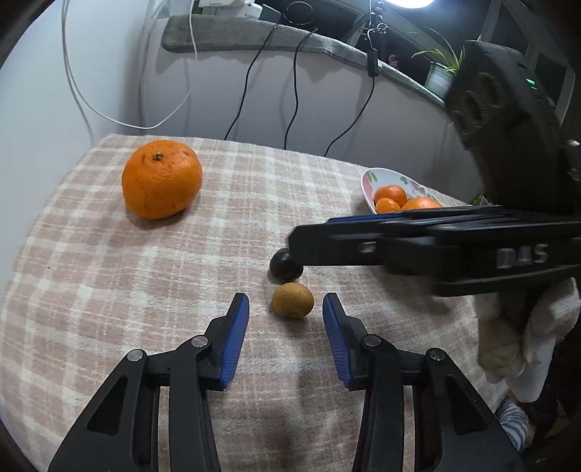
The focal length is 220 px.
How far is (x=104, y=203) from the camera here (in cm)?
15.9

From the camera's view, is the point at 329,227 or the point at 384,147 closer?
the point at 329,227

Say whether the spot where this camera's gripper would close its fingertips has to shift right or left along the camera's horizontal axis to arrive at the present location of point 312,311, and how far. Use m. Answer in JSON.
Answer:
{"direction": "right", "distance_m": 0.019}

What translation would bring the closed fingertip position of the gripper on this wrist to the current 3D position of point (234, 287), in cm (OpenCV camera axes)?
(-3.6, -0.2, 2.1)

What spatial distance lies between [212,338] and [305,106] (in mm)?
471

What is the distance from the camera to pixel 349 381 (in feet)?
0.21

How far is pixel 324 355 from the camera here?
134 mm

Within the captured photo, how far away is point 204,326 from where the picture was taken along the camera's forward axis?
0.13 metres

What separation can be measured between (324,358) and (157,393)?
0.344 feet

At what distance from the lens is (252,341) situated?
0.13 metres

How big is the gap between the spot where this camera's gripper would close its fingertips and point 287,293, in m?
0.009

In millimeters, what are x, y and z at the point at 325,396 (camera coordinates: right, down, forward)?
(25, 98, 115)

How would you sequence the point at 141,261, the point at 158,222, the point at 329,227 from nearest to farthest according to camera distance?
the point at 329,227, the point at 141,261, the point at 158,222

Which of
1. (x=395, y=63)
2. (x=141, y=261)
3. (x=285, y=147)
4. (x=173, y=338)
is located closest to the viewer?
(x=173, y=338)

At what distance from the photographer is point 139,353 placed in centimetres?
6.4

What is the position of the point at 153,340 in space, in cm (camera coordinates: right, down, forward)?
(-8.1, 6.0, 10.8)

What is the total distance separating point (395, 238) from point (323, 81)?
1.452 ft

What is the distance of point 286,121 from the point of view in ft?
1.44

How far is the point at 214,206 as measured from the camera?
197mm

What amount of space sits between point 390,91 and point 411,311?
47.4 centimetres

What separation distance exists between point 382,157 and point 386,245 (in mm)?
558

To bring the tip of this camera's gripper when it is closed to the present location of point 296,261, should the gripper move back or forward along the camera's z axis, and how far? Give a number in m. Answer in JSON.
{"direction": "back", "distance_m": 0.028}

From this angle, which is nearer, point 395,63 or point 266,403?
point 266,403

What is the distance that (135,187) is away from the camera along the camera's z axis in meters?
0.14

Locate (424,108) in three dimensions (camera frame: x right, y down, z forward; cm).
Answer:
(35.3, -34.0, 41.4)

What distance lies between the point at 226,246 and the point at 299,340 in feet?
0.29

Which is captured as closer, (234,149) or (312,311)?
(312,311)
